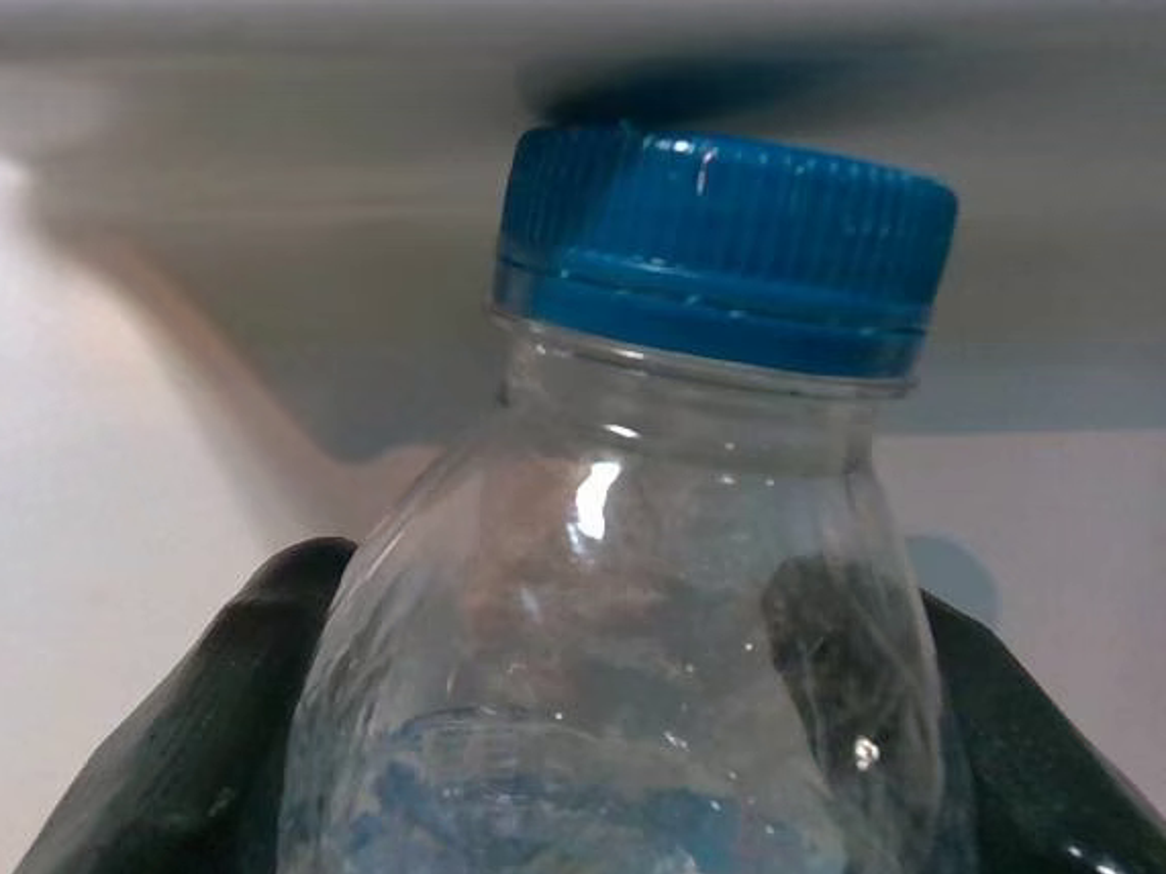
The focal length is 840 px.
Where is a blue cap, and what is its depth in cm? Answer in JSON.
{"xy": [691, 244], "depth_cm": 5.8}
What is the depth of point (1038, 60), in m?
0.062
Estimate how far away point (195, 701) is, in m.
0.064
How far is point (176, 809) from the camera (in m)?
0.059
